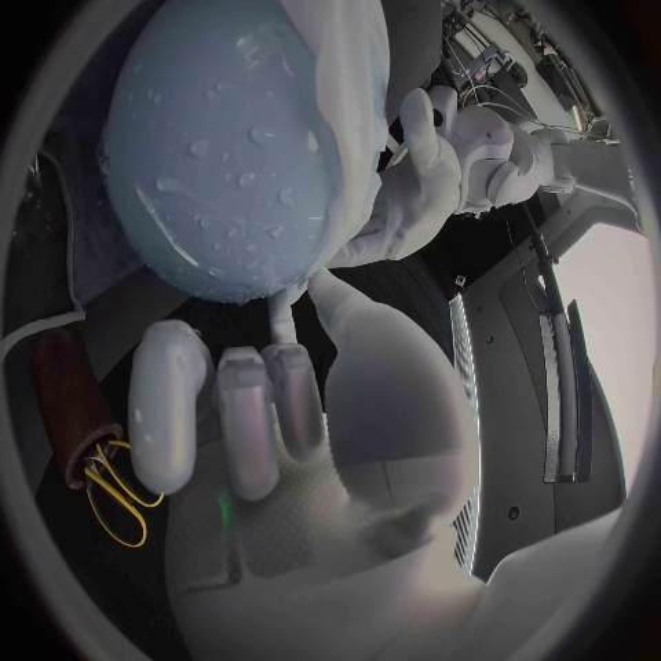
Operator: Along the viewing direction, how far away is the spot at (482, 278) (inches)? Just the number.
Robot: 85.5
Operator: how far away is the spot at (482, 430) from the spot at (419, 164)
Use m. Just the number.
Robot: 1.821
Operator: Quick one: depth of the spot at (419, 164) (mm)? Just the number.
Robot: 111
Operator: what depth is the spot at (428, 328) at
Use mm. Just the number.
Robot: 1667
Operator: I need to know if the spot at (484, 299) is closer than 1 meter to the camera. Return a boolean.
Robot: false
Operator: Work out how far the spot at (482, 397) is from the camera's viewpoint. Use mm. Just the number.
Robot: 1325
